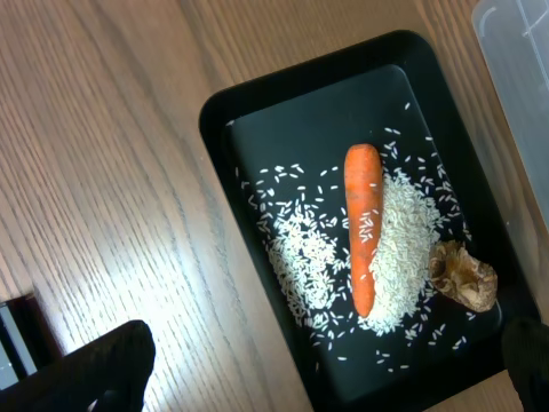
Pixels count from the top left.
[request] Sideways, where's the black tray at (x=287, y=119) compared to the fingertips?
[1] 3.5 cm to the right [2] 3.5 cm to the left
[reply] 2
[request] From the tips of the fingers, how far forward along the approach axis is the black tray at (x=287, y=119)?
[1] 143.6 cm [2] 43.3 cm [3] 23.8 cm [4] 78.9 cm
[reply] 3
